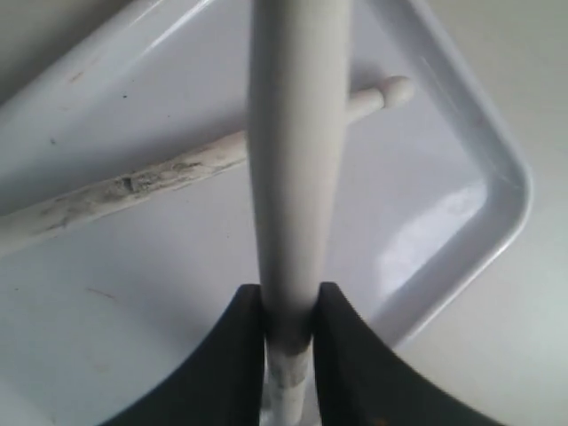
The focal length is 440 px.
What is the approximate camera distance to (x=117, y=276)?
0.615 ft

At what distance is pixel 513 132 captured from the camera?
0.753 ft

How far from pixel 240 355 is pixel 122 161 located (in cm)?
12.5

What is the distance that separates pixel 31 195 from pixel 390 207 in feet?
0.523

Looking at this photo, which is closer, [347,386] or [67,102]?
[347,386]

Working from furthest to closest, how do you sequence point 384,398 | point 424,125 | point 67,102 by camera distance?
point 424,125 → point 67,102 → point 384,398

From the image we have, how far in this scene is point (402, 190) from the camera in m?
0.217

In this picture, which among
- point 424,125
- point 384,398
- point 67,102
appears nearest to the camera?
point 384,398

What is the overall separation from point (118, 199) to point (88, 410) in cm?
9.2

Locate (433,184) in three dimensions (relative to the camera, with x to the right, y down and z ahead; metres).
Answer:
(0.076, -0.006, 0.221)

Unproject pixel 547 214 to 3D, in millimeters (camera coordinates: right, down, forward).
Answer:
(144, 10, 241)

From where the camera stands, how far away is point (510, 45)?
22.6 cm

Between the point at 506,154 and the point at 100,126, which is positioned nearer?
the point at 100,126

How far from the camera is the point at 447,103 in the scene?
0.721 feet

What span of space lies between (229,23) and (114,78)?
0.177ft

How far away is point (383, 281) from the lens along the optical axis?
21.8cm

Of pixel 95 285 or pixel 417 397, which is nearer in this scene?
pixel 417 397

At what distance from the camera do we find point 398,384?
71 mm

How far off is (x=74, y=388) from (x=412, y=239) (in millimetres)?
167

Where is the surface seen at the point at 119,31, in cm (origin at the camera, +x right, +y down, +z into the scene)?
(-6.7, -6.8, 18.1)

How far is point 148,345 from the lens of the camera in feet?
0.633

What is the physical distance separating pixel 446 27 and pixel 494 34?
2.7cm

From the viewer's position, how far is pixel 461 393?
241 millimetres
